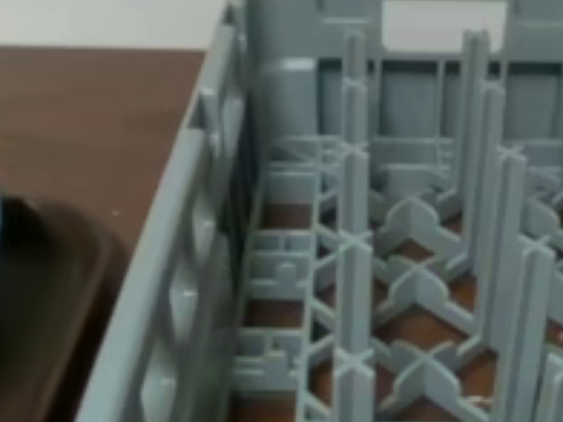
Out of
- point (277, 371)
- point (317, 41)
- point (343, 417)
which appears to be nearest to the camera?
point (343, 417)

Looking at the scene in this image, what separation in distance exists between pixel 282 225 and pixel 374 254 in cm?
4.6

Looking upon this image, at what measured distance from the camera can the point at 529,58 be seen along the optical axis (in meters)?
0.436

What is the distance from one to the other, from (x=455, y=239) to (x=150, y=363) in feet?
0.614

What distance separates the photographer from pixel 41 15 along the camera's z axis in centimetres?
61.5

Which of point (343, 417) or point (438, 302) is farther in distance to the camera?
point (438, 302)

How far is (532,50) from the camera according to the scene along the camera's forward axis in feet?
1.425

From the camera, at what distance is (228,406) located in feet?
1.070

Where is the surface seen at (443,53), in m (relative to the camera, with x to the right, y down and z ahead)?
(0.078, -0.075, 0.438)

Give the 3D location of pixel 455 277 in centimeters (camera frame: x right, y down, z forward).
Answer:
(7.3, 2.7, 38.5)

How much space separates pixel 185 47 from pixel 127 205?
189 millimetres

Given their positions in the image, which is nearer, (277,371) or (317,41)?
(277,371)

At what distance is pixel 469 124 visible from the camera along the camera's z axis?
16.89 inches

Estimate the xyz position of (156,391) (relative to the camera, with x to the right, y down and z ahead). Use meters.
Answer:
(-0.032, 0.047, 0.249)

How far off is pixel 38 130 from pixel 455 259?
0.257 m

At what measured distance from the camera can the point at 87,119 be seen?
1.751 ft

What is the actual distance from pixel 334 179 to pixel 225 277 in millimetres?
120

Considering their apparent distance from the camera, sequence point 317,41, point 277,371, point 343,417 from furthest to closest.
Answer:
1. point 317,41
2. point 277,371
3. point 343,417

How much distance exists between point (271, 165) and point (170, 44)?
194 millimetres

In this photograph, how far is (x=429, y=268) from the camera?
381 millimetres

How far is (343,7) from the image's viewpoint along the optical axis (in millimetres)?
437

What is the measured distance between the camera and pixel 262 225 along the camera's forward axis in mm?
424
